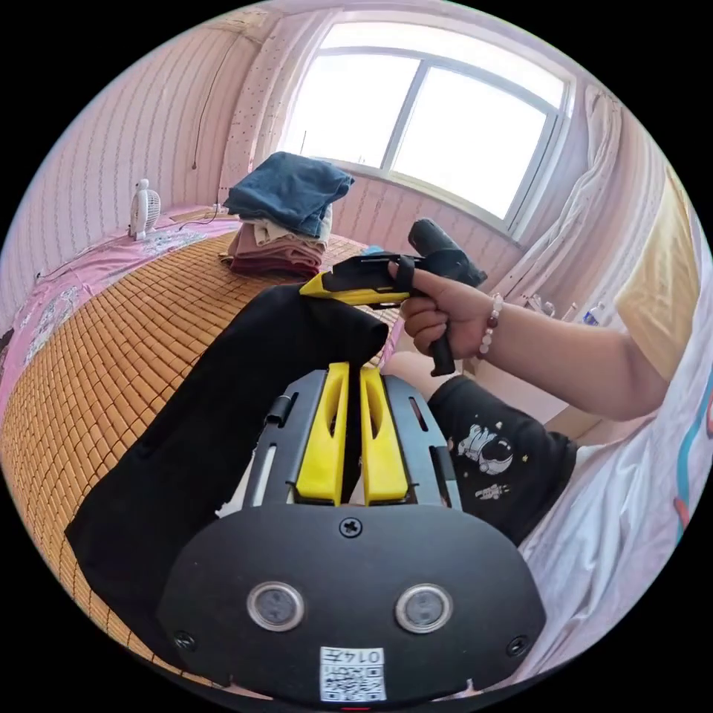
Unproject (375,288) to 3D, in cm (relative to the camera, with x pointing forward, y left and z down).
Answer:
(19.6, -1.5, -7.4)

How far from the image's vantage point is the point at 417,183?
1.201 metres

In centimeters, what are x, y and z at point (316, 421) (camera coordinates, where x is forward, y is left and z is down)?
(8.4, 1.8, 2.4)

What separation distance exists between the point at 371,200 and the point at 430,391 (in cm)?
152.4

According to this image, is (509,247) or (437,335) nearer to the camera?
(437,335)

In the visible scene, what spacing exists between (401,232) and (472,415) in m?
1.487

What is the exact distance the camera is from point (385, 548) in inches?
1.58

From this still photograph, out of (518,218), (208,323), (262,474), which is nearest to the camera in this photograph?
(262,474)

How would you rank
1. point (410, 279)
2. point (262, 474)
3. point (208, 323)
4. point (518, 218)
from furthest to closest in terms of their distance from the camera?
1. point (518, 218)
2. point (208, 323)
3. point (410, 279)
4. point (262, 474)

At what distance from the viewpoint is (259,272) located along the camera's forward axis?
1.773 feet

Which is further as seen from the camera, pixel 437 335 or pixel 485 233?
pixel 485 233

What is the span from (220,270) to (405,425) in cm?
69.9

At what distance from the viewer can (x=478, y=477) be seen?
21.0 cm

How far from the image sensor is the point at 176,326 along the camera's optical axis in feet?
1.141

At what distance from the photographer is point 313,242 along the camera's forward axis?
508mm

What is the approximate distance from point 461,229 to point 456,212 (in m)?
0.132

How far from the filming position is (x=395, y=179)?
3.813 feet

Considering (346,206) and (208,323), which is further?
(346,206)

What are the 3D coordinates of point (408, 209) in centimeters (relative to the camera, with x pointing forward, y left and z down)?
(122.6, -34.7, -109.9)

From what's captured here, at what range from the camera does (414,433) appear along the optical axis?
8.0 cm

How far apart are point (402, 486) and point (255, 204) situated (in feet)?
2.058

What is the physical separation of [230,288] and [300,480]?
1.901 feet

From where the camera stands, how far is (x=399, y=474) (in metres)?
0.065
